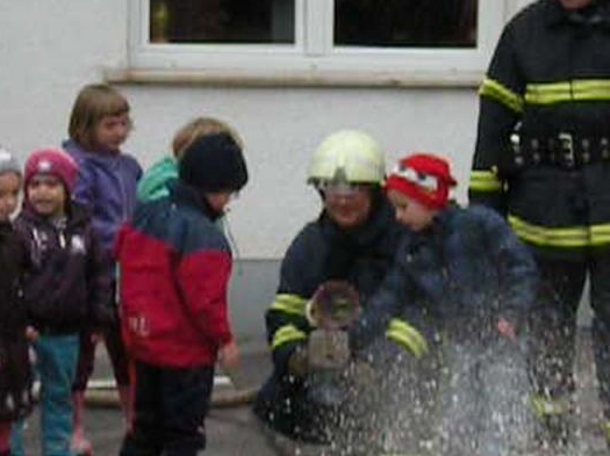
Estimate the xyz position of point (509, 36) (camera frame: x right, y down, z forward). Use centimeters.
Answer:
(77, -72, 715)

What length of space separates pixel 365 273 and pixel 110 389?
6.32 ft

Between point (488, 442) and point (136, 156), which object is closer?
point (488, 442)

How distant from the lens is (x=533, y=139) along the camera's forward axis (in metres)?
7.05

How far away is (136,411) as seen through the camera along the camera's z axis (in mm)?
6233

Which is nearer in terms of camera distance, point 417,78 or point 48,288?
point 48,288

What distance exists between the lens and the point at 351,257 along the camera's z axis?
691 cm

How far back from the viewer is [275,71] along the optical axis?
9.72 m

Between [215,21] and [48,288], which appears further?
[215,21]

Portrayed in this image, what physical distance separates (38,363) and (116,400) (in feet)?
4.38

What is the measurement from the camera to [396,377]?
687 centimetres

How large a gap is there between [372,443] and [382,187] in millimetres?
974

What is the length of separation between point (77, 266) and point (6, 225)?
2.18 feet

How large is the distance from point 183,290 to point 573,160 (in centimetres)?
170

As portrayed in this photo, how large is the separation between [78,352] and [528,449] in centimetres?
174

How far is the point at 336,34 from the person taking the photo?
32.8 feet

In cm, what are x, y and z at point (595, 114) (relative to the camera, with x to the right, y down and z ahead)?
(106, -42, 694)

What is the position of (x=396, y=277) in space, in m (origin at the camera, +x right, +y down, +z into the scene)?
(0.33, 0.18, 6.80)

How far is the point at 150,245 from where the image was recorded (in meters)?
6.10

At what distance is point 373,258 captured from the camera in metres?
6.91

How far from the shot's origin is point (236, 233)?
382 inches
